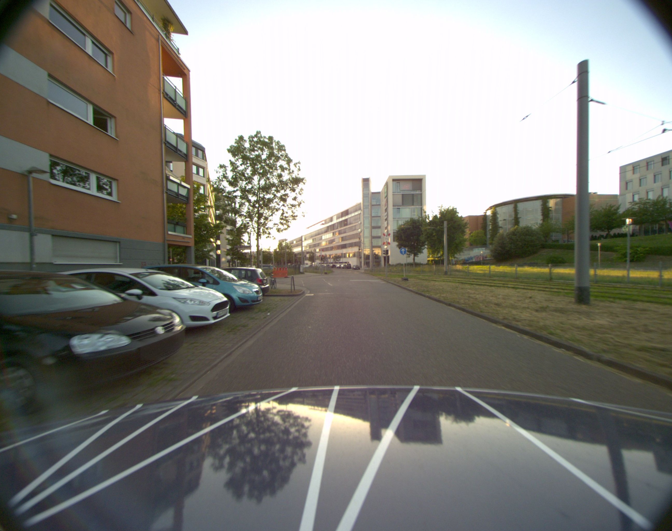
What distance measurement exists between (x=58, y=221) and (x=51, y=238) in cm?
65

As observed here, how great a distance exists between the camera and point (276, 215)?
42.7ft

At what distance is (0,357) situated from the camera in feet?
7.57

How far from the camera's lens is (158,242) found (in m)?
13.0

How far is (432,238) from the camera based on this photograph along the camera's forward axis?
34.5m

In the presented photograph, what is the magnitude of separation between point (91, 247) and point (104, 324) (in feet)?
31.6

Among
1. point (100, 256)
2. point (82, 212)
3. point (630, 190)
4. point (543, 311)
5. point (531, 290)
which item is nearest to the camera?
point (543, 311)

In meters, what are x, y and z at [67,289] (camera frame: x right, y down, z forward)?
(-4.22, 0.33, 3.69)

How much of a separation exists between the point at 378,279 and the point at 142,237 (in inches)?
751

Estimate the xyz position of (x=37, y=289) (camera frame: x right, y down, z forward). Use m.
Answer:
(-4.20, 0.30, 3.31)

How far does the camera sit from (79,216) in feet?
29.9

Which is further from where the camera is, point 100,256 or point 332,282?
point 332,282

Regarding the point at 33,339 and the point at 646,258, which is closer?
the point at 33,339

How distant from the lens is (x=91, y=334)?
2861 mm

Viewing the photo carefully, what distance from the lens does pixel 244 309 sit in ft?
25.2

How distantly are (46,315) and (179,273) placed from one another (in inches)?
186

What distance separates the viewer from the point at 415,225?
4773cm

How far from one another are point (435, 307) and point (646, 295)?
27.3ft

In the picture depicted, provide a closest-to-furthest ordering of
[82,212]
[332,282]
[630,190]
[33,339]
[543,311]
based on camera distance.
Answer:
[33,339] → [543,311] → [82,212] → [332,282] → [630,190]

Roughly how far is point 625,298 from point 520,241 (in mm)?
68820

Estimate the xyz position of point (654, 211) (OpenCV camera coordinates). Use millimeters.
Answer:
(64160, -11509, 47690)

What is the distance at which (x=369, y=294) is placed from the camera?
1321 centimetres

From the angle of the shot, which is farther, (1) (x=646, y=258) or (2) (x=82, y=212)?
(1) (x=646, y=258)
